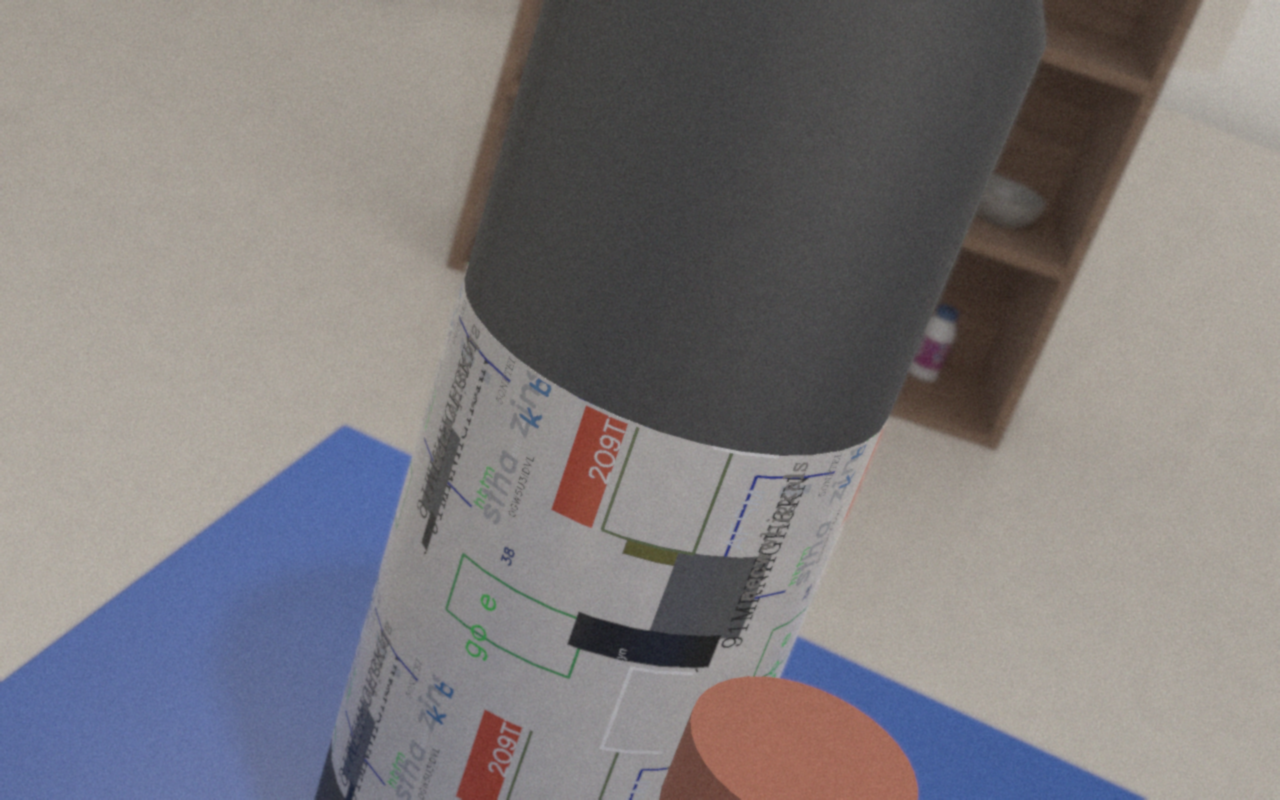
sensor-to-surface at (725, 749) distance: 21.7 centimeters
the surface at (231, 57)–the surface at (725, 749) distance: 272.1 centimeters
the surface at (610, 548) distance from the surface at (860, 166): 8.3 centimeters
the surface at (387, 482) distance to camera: 56.7 centimeters
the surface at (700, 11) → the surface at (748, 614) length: 11.7 centimeters
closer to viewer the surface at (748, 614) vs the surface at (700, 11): the surface at (700, 11)
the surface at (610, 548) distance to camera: 32.1 centimeters
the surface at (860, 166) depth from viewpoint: 28.9 centimeters
